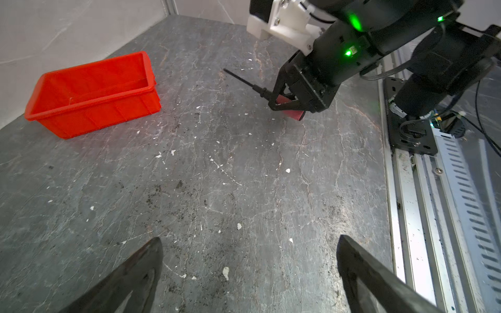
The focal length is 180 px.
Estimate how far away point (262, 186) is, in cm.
28.0
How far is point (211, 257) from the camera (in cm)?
22.6
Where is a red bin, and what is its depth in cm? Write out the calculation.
Location: (87, 84)
Opposite edges: (82, 65), (97, 129)
Apparent span = √((97 − 82)² + (129 − 65)²) = 66 px
True span ≈ 13.0 cm
Depth = focal length × true span ÷ apparent span = 180 × 13.0 ÷ 66 = 35.5 cm
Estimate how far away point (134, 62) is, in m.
0.379
